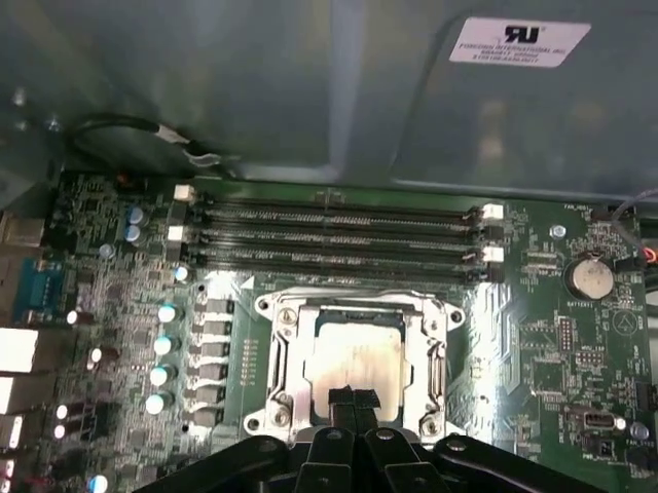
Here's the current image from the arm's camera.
[INFO] the motherboard seen at (535,339) distance from lens: 0.200 m.
[INFO] the cpu seen at (355,363) observed depth: 0.190 m.
[INFO] sensor-to-spot at pixel (550,155) distance: 0.168 m.
[INFO] range the cpu seen at (355,363) to the motherboard seen at (535,339): 0.091 m.
[INFO] camera depth of the spot at pixel (464,363): 0.198 m.
[INFO] 3D distance between the spot at pixel (255,370) and the spot at pixel (640,144): 0.188 m.
[INFO] camera range to the spot at pixel (255,370): 0.197 m.
